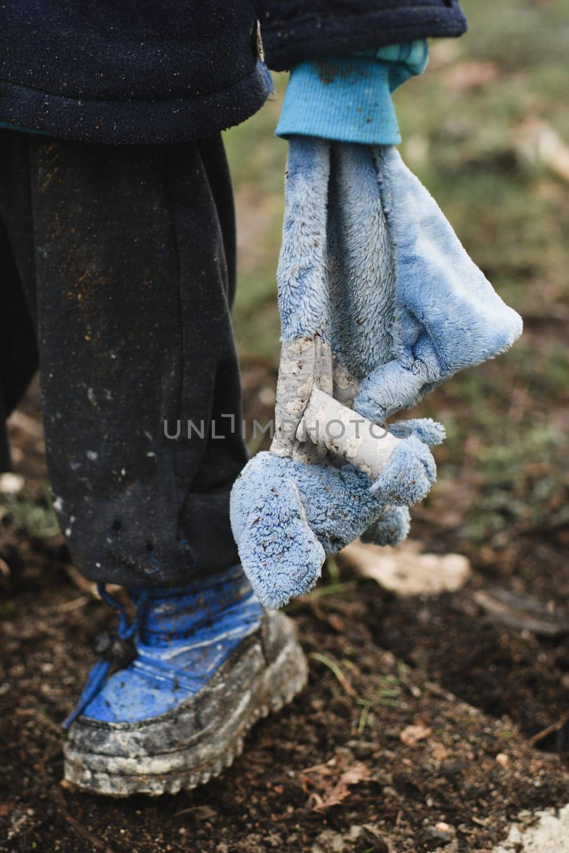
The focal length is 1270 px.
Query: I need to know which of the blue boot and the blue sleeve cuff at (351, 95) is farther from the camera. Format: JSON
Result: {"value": "blue boot"}
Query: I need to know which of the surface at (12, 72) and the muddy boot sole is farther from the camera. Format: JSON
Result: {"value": "muddy boot sole"}
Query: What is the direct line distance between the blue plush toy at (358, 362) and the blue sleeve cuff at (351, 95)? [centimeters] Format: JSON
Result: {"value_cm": 15.1}
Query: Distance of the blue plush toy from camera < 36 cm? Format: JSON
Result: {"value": false}
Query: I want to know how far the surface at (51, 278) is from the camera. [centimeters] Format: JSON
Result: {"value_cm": 75.2}
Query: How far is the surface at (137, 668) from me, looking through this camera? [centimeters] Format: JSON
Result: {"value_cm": 82.3}
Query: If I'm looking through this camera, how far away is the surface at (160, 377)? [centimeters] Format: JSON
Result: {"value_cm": 76.7}
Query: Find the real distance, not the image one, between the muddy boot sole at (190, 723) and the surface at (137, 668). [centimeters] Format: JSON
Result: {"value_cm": 5.4}
